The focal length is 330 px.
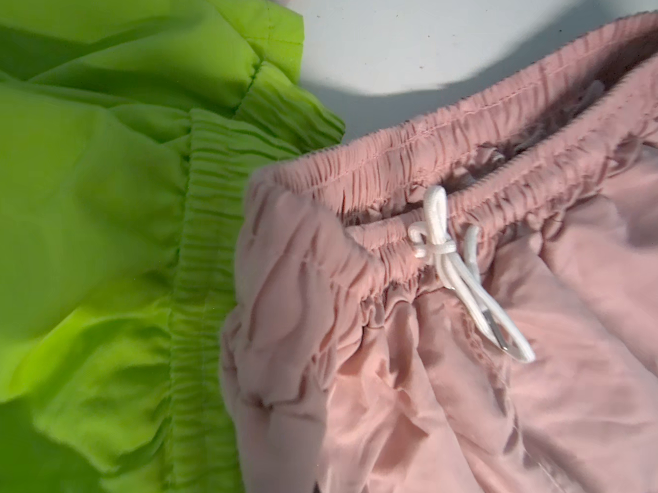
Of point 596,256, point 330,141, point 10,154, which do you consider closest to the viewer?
point 10,154

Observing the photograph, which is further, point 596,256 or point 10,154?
point 596,256

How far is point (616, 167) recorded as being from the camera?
0.192 metres

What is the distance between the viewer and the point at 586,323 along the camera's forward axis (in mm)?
172

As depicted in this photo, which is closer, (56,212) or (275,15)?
(56,212)

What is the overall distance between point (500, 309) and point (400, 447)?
2.76 inches

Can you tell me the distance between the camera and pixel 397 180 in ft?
0.512

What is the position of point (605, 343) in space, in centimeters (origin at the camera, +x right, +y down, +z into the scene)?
(12.8, 4.3, 17.3)

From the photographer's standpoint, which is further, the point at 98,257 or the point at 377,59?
the point at 377,59

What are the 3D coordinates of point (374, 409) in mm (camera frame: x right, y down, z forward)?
(19, 66, 144)

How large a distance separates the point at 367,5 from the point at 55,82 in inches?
6.30

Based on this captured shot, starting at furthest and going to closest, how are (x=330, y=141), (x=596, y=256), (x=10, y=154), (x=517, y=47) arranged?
(x=517, y=47)
(x=596, y=256)
(x=330, y=141)
(x=10, y=154)

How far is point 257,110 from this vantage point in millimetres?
139

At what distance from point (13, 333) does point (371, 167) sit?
0.507ft

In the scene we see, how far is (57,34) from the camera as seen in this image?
124 millimetres

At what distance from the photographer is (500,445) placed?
0.505ft

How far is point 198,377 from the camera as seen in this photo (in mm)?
127

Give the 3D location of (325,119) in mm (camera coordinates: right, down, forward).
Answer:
(-3, -53, 154)

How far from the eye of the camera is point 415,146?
15.9 centimetres

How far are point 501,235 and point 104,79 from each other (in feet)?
0.621

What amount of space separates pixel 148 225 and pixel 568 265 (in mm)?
194

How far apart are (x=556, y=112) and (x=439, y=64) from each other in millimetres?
64

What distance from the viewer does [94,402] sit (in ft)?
0.380
